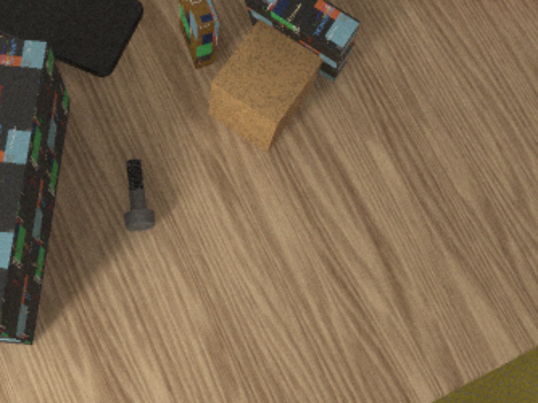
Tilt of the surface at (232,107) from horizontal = 89°
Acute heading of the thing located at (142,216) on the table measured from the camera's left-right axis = 81°
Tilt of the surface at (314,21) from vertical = 72°
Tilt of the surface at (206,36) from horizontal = 90°
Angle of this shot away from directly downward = 17°
